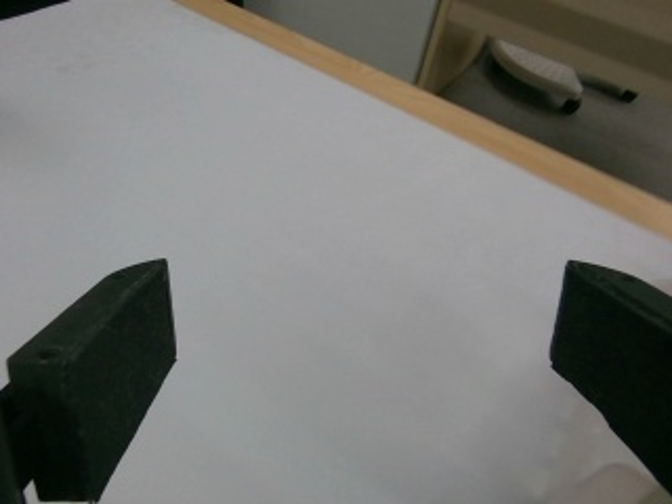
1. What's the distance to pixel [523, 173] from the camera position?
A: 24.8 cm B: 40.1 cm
B
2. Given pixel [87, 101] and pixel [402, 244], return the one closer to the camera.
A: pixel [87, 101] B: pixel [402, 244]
B
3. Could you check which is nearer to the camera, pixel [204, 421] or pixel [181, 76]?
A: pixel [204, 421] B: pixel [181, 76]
A
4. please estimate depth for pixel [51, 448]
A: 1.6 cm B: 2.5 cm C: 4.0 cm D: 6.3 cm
D
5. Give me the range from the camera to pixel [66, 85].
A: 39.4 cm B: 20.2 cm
A
